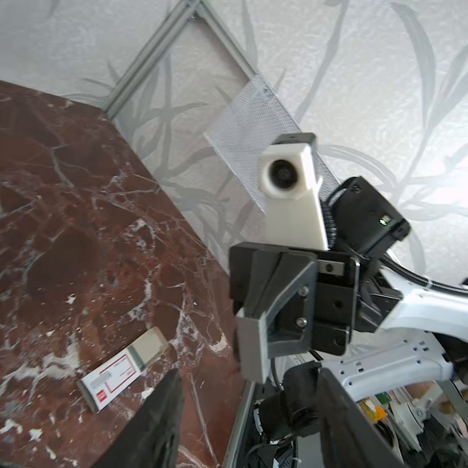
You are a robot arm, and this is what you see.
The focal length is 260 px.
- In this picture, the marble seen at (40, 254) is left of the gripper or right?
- left
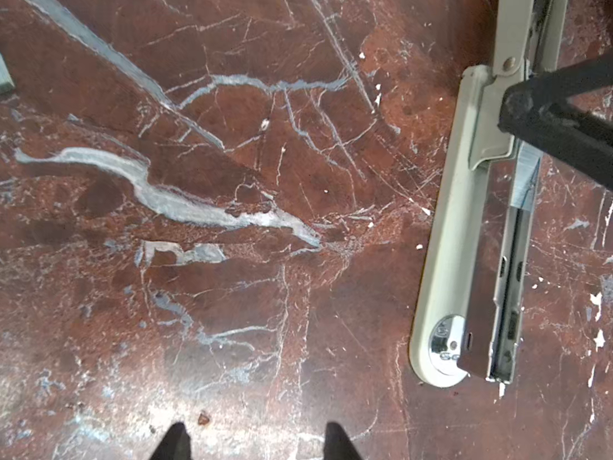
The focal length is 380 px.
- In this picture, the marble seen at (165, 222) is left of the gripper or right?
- left
